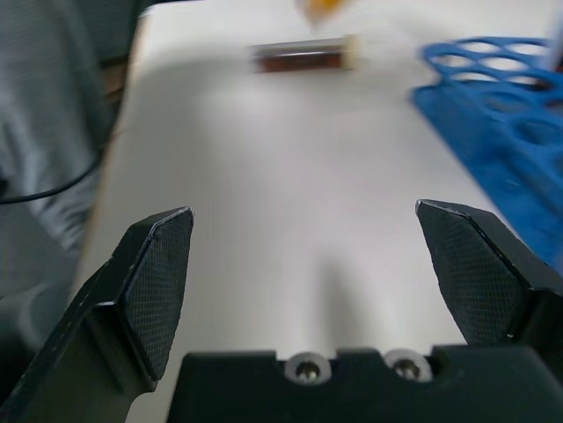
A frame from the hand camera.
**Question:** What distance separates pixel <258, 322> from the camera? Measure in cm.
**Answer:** 16.9 centimetres

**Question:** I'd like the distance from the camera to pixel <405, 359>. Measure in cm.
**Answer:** 5.3 centimetres

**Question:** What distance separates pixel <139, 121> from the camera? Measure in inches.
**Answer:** 12.6 inches

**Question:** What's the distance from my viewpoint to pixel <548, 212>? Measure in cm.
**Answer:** 18.3 centimetres

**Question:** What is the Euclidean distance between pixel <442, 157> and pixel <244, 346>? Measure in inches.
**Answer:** 7.6 inches

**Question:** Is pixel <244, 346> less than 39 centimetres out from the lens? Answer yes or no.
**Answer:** Yes

